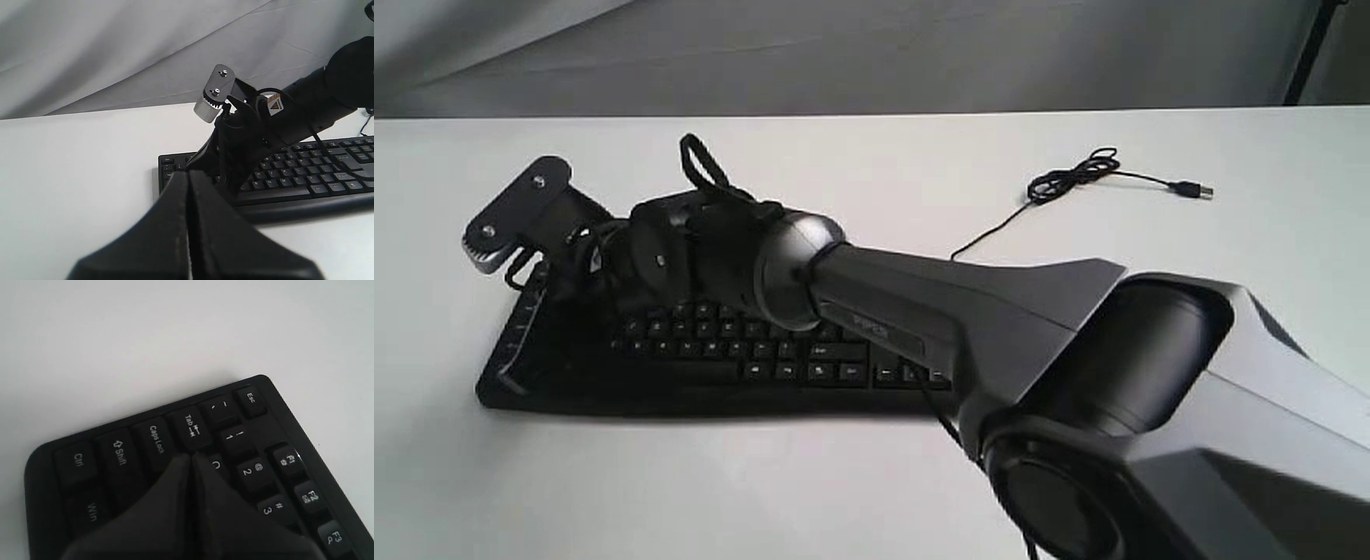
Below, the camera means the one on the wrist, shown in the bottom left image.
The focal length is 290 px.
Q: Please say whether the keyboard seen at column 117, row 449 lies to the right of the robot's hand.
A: no
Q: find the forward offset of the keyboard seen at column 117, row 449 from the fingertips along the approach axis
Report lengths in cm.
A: I'd say 2.2 cm.
